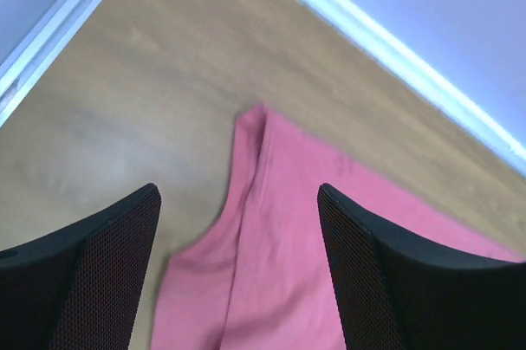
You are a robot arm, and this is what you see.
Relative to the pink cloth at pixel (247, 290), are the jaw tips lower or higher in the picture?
higher
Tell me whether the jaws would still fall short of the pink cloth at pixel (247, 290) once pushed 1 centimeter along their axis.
yes
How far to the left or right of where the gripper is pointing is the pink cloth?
0.2 centimeters right
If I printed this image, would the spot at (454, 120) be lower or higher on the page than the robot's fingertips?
higher
